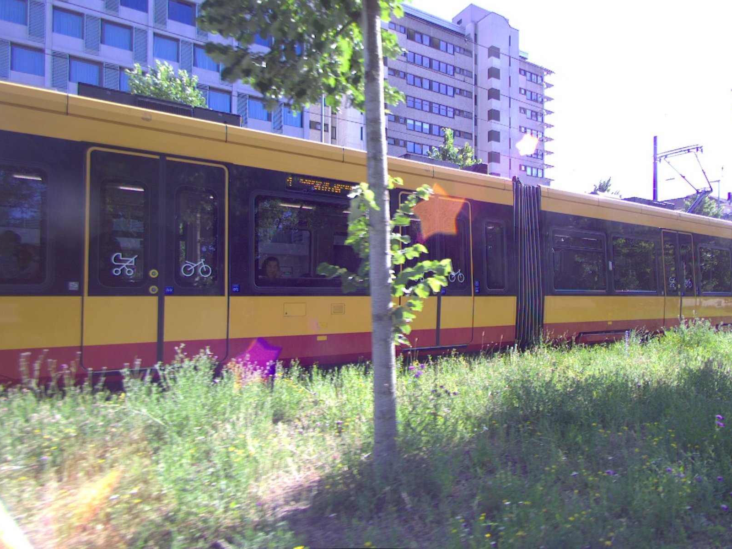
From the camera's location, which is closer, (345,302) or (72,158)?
(72,158)

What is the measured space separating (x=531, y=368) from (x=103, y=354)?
214 inches

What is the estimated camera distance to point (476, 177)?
791cm

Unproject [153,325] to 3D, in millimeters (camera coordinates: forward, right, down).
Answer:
(5135, -2414, 555)

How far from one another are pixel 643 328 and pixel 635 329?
1.01ft

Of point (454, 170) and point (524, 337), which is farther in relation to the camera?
point (524, 337)

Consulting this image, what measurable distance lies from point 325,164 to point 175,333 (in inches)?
116

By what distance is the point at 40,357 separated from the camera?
4609mm

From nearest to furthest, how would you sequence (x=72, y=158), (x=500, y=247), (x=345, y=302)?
(x=72, y=158) → (x=345, y=302) → (x=500, y=247)

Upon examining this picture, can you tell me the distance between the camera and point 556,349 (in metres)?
8.01

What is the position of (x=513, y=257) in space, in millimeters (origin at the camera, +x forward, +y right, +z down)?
(8464, 2766, -298)

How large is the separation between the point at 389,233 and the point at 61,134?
12.8ft

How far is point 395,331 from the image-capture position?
3047 mm

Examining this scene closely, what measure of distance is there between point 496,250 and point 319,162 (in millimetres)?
3682

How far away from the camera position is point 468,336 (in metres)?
7.67

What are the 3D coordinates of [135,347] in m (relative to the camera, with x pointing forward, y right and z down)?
(5.05, -2.59, 0.78)

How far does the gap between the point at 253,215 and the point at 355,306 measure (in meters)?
2.18

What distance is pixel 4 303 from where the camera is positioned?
445 centimetres

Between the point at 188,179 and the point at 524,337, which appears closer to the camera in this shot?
the point at 188,179

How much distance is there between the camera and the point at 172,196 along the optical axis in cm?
521

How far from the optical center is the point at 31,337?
456 centimetres

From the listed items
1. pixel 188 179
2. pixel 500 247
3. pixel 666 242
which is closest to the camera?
pixel 188 179

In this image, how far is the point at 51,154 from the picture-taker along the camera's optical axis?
472 centimetres
